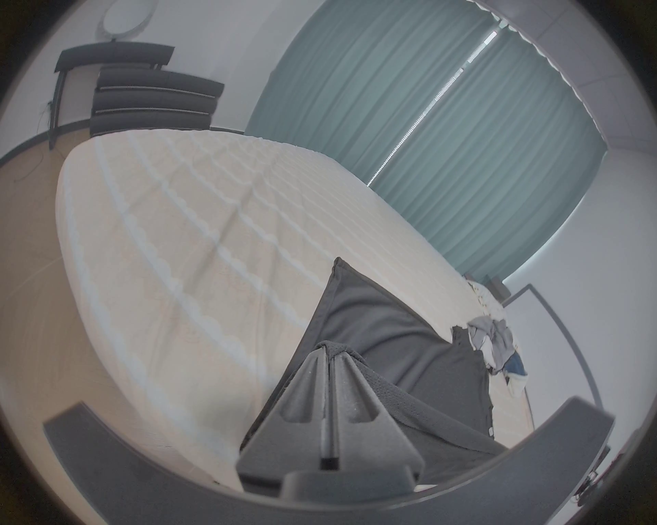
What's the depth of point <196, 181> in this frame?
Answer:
248 mm
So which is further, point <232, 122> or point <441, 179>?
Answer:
Point <232, 122>
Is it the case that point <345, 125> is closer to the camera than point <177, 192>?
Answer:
No
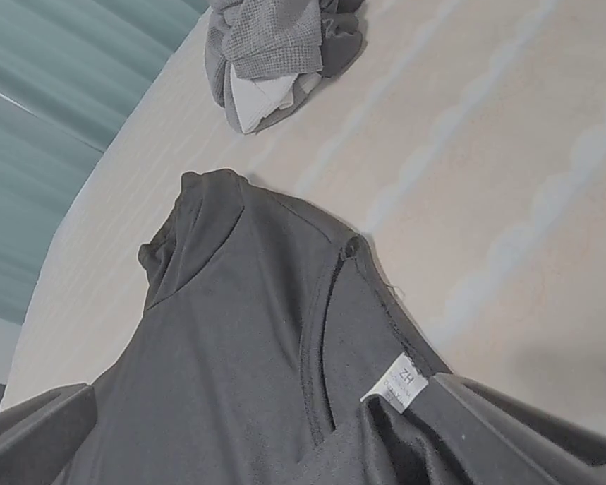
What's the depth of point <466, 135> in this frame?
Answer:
189 mm
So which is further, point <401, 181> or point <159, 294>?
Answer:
Point <159, 294>
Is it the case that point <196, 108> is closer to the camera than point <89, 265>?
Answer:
Yes
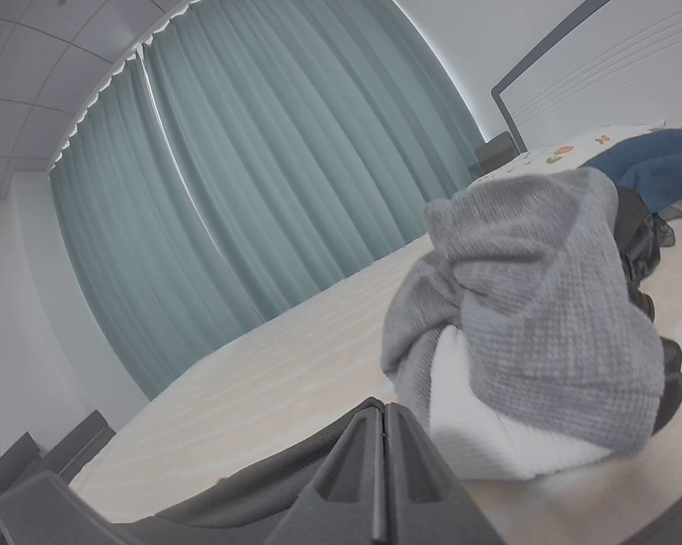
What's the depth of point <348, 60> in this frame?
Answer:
1158 mm
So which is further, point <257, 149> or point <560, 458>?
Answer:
Point <257, 149>
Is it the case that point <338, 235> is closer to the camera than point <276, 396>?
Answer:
No
